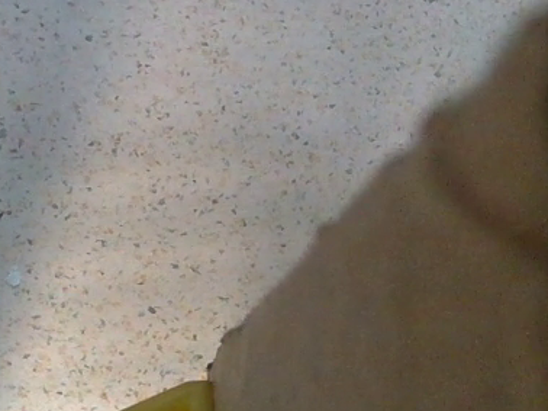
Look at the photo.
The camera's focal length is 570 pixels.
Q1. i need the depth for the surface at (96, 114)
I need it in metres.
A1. 0.276m.

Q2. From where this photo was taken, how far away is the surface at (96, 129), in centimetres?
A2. 27.7cm.

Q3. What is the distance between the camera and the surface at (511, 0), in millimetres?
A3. 367mm.

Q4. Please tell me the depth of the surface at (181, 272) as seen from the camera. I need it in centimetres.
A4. 30.3cm.

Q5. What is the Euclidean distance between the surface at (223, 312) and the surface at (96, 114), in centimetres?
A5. 12.8cm.

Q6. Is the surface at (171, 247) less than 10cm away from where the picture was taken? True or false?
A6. False.

